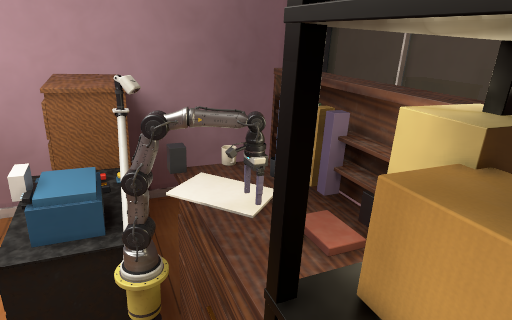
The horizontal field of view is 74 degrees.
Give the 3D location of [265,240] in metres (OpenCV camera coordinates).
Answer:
(0.032, 0.269, 1.141)

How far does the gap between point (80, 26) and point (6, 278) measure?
2.231 meters

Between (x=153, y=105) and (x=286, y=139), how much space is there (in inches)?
123.32

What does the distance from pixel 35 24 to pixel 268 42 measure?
210.1 cm

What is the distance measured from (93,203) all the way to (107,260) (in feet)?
0.888

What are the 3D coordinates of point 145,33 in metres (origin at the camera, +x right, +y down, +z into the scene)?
(-1.004, -1.149, 3.102)

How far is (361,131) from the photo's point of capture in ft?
4.199

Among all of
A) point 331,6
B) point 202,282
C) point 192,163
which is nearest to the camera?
point 331,6

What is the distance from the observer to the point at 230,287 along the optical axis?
44.69 inches

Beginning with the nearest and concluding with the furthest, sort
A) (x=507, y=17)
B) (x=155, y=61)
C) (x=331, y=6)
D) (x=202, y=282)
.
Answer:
(x=507, y=17)
(x=331, y=6)
(x=202, y=282)
(x=155, y=61)

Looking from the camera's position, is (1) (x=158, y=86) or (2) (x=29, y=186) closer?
(2) (x=29, y=186)

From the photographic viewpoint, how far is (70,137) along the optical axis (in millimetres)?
2277

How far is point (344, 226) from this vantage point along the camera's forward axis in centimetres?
118.5

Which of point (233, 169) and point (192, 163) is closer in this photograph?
point (233, 169)

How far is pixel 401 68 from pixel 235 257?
5.754 ft

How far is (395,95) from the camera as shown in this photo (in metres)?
0.973

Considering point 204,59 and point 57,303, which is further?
point 204,59

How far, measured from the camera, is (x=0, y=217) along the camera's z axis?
3.063m

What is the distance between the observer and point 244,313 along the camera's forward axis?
1.031 metres

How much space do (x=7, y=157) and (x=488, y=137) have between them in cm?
351.9

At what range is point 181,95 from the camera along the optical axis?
341.7 cm

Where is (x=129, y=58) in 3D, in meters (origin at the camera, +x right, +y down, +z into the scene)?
(-1.154, -0.926, 3.114)

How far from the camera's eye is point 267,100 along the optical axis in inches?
150.79
